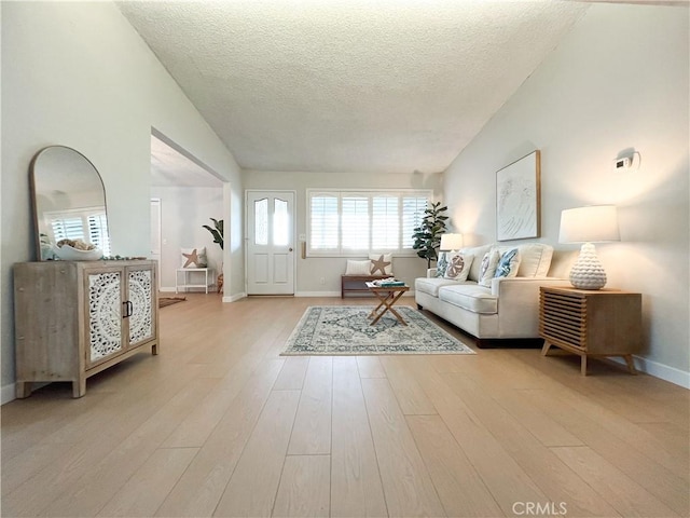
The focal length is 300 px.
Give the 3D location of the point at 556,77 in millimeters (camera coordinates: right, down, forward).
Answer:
(2010, -1723, 2832)

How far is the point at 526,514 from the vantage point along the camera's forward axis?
0.89m

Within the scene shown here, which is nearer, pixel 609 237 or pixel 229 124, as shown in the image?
pixel 609 237

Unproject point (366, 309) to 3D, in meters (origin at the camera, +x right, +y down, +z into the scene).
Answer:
(0.30, 0.72, 4.32)

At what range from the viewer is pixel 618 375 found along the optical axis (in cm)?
198

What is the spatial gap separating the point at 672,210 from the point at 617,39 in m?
1.37

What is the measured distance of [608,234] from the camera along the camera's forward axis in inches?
81.2

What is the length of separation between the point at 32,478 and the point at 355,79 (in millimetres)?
3646

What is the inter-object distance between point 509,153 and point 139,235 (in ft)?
13.4

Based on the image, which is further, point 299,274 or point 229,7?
point 299,274

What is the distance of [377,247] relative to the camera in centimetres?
596

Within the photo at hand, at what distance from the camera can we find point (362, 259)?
19.4 ft

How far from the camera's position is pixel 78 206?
78.5 inches

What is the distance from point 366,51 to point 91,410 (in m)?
3.34

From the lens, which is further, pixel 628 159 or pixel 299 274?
pixel 299 274

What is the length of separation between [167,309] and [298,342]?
9.15ft

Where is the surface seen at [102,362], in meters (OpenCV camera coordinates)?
(-1.44, 0.61, 1.78)

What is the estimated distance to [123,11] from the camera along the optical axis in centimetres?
236

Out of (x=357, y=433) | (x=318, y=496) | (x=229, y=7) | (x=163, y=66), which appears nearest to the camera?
(x=318, y=496)

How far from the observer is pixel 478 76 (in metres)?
3.18

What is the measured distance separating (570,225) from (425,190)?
3.95m

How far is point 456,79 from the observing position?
3.21 meters

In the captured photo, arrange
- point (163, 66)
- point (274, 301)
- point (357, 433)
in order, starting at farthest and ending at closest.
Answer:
point (274, 301) → point (163, 66) → point (357, 433)
